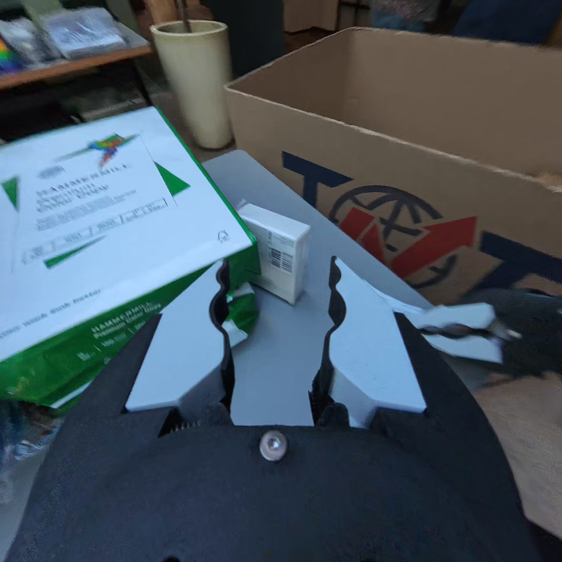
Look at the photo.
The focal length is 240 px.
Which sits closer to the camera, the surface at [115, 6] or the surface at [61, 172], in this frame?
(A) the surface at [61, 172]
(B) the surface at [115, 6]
A
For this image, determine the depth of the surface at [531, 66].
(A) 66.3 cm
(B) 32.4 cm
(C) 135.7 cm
A
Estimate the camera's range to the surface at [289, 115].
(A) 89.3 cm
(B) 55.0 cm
B
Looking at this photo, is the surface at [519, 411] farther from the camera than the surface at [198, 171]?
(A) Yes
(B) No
A
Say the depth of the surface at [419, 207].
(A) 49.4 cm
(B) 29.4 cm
A
